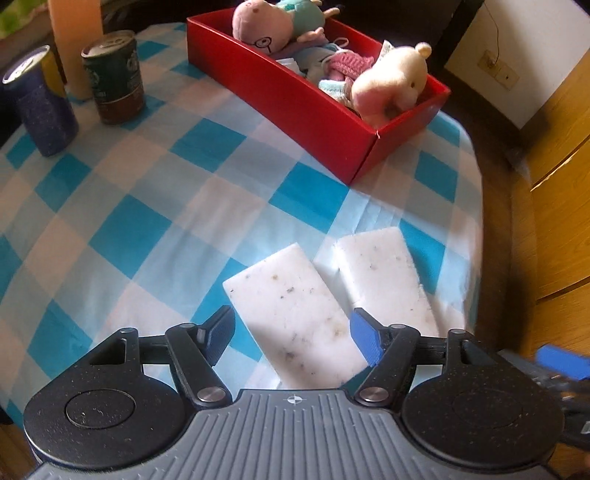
[request] From this vantage point, how far off is the pink pig plush near x=261, y=26?
[reply] 0.225 m
[request] What's the range from the camera to point x=303, y=358?
[reply] 0.168 m
[request] Say which is nearer to the lens: point x=430, y=82 or the cream bear plush near x=391, y=85.
[reply] The cream bear plush near x=391, y=85
